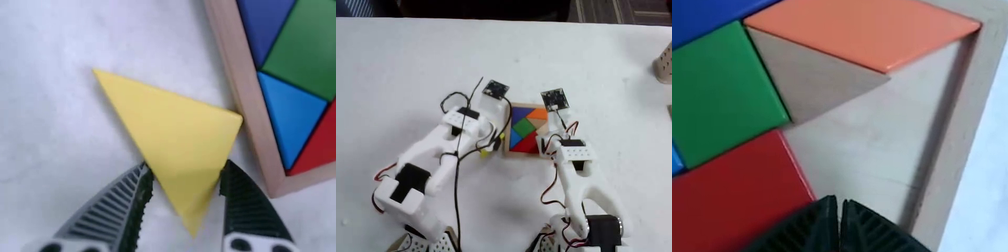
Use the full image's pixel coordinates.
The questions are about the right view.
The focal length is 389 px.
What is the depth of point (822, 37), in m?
0.140
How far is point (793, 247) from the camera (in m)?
0.109
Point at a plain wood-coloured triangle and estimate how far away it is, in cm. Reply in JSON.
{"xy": [813, 79], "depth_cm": 14.0}
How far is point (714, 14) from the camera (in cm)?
13.8
